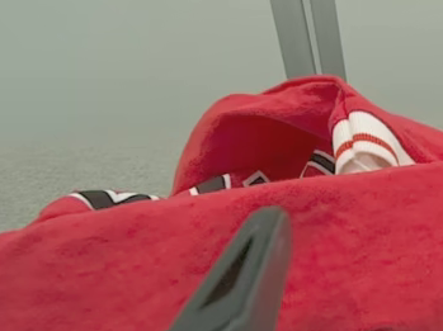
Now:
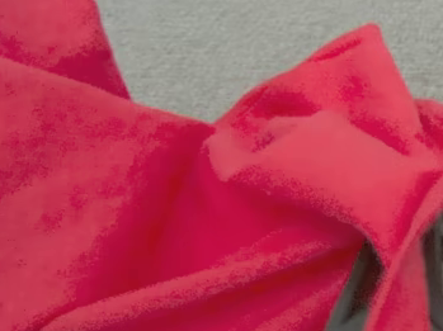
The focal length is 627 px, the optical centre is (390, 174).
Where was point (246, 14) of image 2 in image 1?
hidden
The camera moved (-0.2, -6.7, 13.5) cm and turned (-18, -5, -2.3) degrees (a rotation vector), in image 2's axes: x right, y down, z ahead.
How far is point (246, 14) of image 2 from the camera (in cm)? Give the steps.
In image 1: hidden, so can't triangulate
Estimated depth ≈ 27.0 cm
